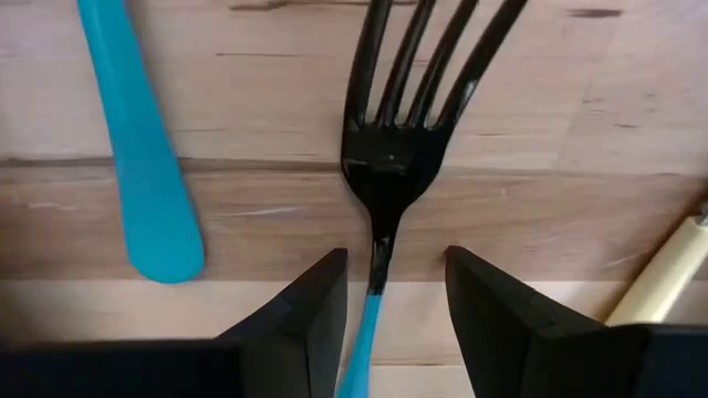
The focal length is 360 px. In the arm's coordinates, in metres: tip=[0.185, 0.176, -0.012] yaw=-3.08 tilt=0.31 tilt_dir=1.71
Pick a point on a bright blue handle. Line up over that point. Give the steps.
Bright blue handle: pixel (132, 144)
Where the gripper would land: (392, 260)
Offset right in the picture ≈ -0.061 m
Offset up in the picture ≈ 0.043 m
Picture right, in the arm's axes = (cos(yaw), sin(yaw)) = (cos(-3.08), sin(-3.08)) = (-0.998, -0.062)
Picture up, in the arm's axes = (-sin(yaw), cos(yaw)) = (0.062, -0.998)
Move = offset right × picture right + offset up × picture up = -0.061 × (-0.998, -0.062) + 0.043 × (0.062, -0.998) = (0.064, -0.039) m
New position = tip + move = (0.185, 0.176) + (0.064, -0.039) = (0.249, 0.137) m
Distance to move = √(0.064² + (-0.039)²) = 0.075 m
Lined up before moving (within 0.02 m)? 0.075 ≥ 0.02, so no
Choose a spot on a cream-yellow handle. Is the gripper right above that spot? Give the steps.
Cream-yellow handle: pixel (664, 275)
Where the gripper would land: (392, 260)
Offset right in the picture ≈ 0.092 m
Offset up in the picture ≈ -0.012 m
Picture right, in the arm's axes = (cos(yaw), sin(yaw)) = (cos(-3.08), sin(-3.08)) = (-0.998, -0.062)
Picture up, in the arm's axes = (-sin(yaw), cos(yaw)) = (0.062, -0.998)
Move = offset right × picture right + offset up × picture up = 0.092 × (-0.998, -0.062) + (-0.012) × (0.062, -0.998) = (-0.093, 0.006) m
New position = tip + move = (0.185, 0.176) + (-0.093, 0.006) = (0.092, 0.182) m
Distance to move = √((-0.093)² + 0.006²) = 0.093 m
Lined up (within 0.02 m)? 0.093 ≥ 0.02, so no
